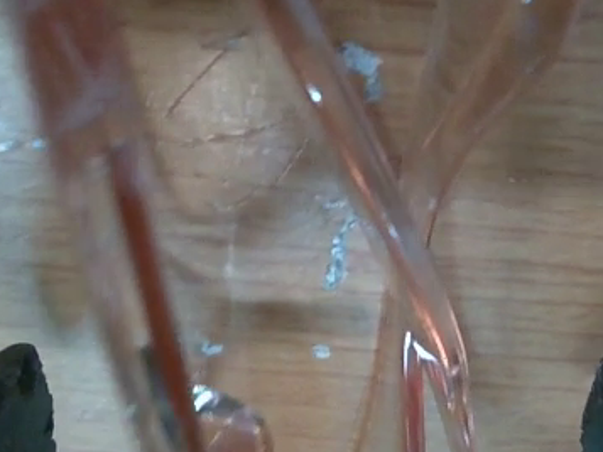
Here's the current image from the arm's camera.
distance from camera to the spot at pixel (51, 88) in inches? About 2.8 in.
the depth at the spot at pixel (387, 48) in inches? About 2.6 in.
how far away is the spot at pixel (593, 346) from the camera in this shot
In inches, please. About 3.8 in.
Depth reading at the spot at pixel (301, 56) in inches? About 2.6 in.
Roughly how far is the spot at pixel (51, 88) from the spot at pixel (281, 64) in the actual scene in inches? About 1.0 in.
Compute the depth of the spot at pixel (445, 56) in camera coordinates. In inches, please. About 2.6 in.
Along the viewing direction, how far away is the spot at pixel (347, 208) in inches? About 3.2 in.
